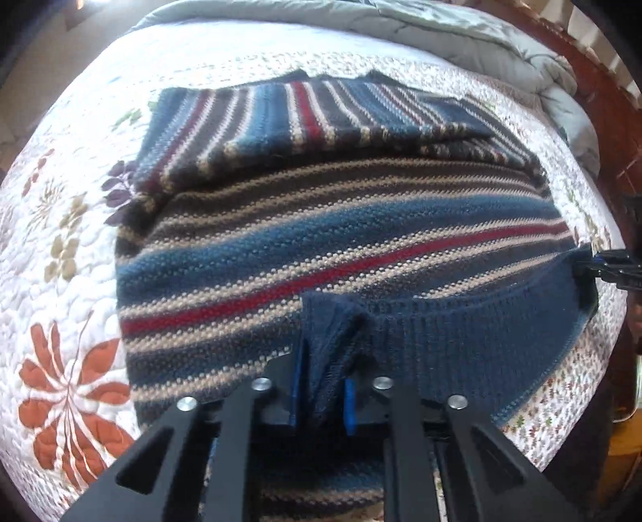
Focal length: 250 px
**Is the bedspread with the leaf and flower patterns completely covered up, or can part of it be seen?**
Part of it can be seen, since it shows on both sides of what is lying on it.

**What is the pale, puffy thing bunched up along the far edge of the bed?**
It looks like a grey-green duvet or comforter.

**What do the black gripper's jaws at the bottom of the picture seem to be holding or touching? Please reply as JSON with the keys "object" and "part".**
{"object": "striped knitted sweater", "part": "dark blue ribbed edge"}

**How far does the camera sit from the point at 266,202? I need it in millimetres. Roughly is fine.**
Maybe 155 millimeters.

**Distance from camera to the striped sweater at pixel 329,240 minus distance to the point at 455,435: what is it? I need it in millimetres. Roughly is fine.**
Roughly 98 millimeters.

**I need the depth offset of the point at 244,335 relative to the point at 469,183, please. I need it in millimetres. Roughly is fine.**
That's about -78 millimeters.

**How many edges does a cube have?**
A cube has twelve edges.

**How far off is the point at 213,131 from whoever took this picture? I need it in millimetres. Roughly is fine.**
It's about 165 millimeters away.

